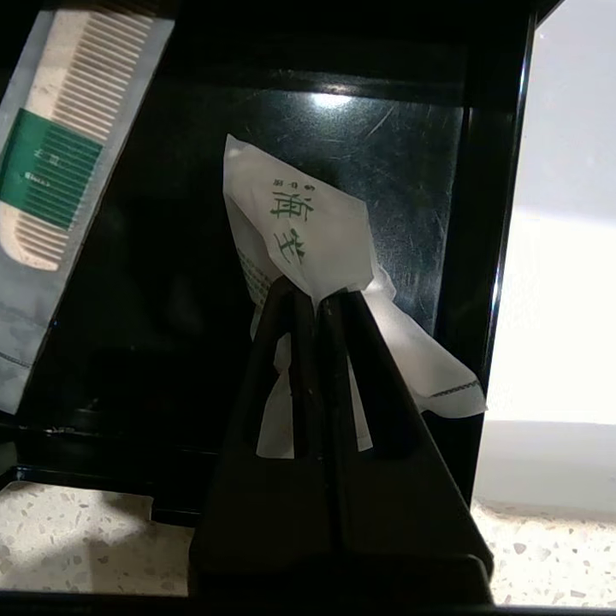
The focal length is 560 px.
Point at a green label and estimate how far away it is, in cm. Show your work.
Location: (47, 156)
Endpoints: (26, 211), (62, 126)
Apparent size = √((62 − 26)² + (211 − 126)²) = 92 px
Physical size ≈ 2.8 cm
Depth = focal length × physical size ÷ apparent size = 560 × 2.8 ÷ 92 = 17.0 cm
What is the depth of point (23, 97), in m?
0.169
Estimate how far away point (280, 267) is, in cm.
12.3
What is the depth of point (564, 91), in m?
0.308
